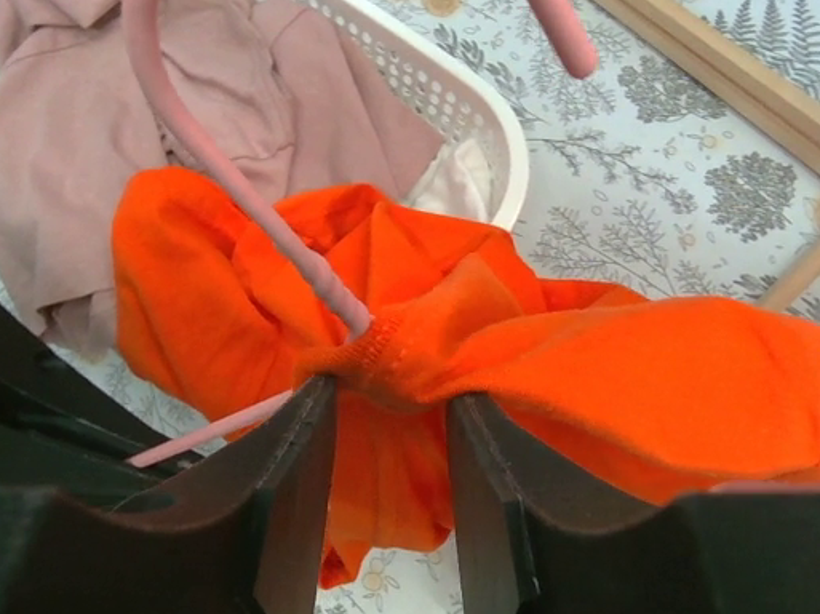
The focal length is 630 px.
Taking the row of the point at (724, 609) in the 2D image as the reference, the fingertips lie above it.
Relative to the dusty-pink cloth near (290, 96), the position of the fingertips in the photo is lower.
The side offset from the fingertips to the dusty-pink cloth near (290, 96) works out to 6 cm left.
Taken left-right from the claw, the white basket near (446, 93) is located 3 cm right.
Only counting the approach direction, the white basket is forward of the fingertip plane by 26 cm.
